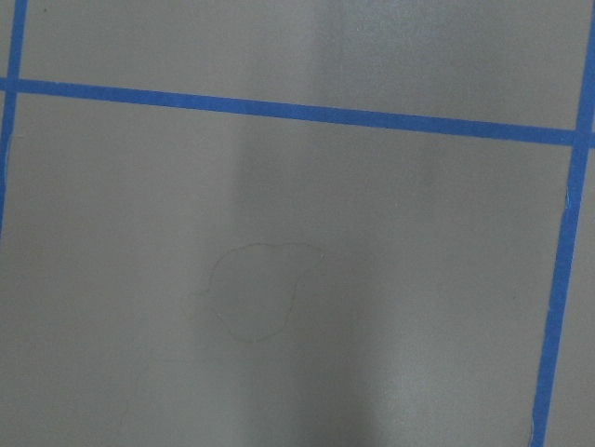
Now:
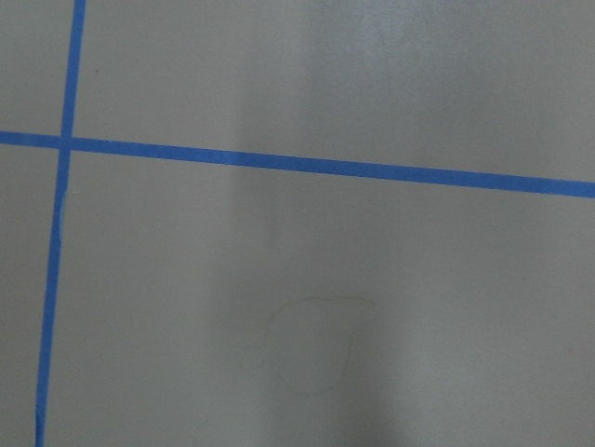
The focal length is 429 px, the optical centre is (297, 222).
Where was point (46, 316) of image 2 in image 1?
out of view
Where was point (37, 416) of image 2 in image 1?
out of view
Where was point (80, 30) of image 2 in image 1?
out of view
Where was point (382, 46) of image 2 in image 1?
out of view
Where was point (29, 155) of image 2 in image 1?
out of view
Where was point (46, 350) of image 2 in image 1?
out of view
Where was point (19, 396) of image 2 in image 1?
out of view
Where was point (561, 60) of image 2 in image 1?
out of view
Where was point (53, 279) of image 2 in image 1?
out of view
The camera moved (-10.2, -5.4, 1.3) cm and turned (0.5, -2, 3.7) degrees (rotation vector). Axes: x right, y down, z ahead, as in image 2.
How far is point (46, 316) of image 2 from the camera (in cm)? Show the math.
Same point in image 1: out of view, so can't triangulate
Estimated depth ≈ 33.5 cm
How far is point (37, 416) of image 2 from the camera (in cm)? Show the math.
Same point in image 1: out of view, so can't triangulate
Estimated depth ≈ 33.8 cm
